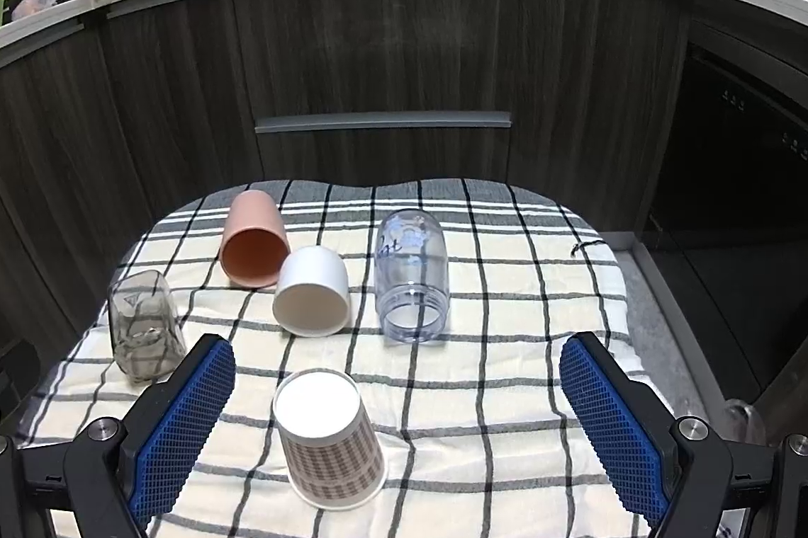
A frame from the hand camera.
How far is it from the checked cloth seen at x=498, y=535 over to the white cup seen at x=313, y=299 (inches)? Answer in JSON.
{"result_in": 9.4}
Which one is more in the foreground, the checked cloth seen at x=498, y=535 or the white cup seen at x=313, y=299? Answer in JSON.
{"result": "checked cloth"}
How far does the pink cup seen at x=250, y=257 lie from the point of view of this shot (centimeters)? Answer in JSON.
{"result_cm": 44.7}
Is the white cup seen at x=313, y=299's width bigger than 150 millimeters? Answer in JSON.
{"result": false}
